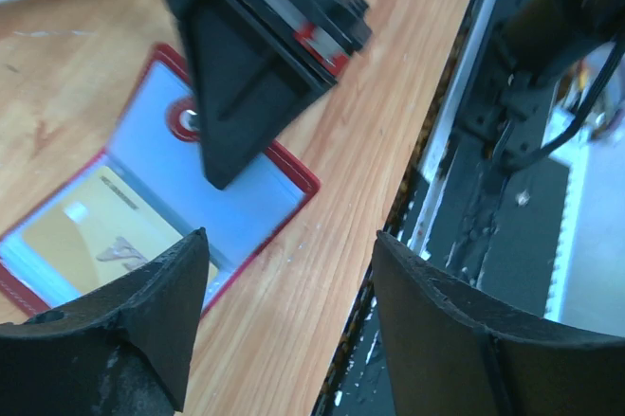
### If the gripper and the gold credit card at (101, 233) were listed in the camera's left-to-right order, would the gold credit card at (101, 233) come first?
yes

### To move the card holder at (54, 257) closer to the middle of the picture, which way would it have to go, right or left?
right

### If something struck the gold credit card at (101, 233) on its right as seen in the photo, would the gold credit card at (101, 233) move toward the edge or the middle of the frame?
the edge

